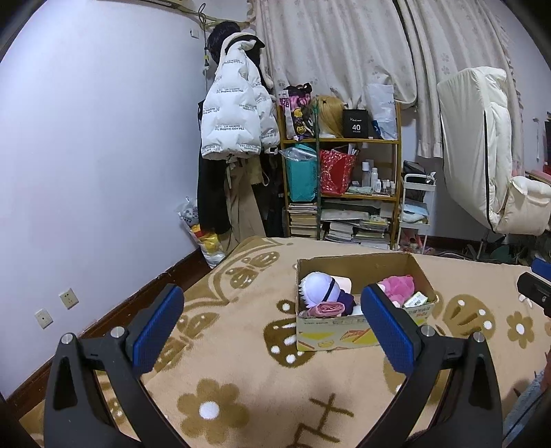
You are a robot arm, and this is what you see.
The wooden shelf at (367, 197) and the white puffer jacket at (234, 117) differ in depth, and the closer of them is the white puffer jacket.
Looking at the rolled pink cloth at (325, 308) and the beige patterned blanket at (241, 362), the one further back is the beige patterned blanket.
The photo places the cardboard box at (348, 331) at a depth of 292 millimeters.
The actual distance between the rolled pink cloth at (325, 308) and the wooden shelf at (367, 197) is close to 1009 millimeters.
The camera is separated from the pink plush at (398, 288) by 312 millimeters.
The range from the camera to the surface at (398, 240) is 1109 millimeters.
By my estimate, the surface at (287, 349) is 337 millimeters from the camera.
